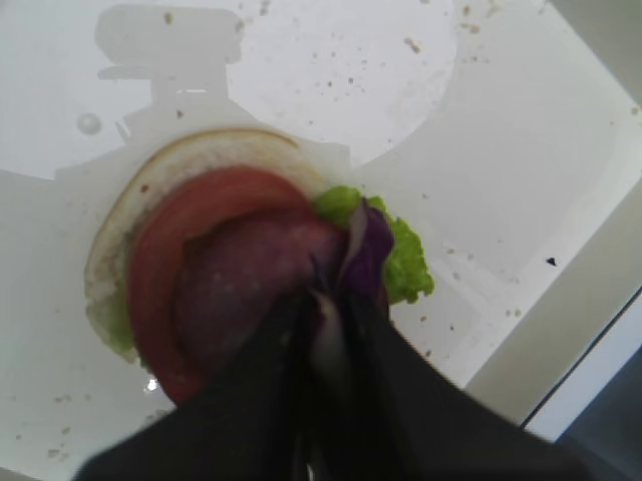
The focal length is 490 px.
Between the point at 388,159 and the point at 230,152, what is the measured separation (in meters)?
0.055

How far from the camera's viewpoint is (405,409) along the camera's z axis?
0.069 meters

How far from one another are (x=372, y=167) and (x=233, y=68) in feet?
0.177

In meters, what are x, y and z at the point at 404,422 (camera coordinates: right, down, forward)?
(0.011, 0.027, 0.065)

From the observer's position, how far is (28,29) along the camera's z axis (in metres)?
0.127

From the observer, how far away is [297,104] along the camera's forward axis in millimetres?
150

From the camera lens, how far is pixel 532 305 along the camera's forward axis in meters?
0.199

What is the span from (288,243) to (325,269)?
12 mm

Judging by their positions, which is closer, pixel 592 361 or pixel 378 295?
pixel 378 295

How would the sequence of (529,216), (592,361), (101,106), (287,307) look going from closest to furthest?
(287,307)
(101,106)
(529,216)
(592,361)

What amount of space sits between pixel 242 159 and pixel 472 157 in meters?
0.082

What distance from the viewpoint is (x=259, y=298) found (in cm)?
12.4

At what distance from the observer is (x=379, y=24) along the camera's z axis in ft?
0.486

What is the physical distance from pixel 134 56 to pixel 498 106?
11.5 cm

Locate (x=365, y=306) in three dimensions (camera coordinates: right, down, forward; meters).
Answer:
(0.010, 0.020, 0.109)

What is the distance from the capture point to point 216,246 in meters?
0.125

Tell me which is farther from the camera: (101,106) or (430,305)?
(430,305)

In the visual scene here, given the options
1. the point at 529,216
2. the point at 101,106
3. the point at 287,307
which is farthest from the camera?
the point at 529,216

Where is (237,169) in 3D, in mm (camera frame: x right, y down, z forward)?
(-23, -13, 135)

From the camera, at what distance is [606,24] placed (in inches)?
6.26

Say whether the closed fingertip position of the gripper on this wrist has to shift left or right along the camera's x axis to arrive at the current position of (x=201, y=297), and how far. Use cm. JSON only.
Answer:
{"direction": "left", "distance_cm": 3.1}

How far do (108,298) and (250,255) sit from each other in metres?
0.048

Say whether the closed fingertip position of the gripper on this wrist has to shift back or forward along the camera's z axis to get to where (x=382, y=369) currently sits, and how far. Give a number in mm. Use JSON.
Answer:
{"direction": "back", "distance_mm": 39}

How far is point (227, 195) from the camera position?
0.429 feet

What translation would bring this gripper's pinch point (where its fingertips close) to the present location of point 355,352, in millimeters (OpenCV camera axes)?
(6, -1, -22)

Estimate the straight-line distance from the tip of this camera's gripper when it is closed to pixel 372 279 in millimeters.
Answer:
17
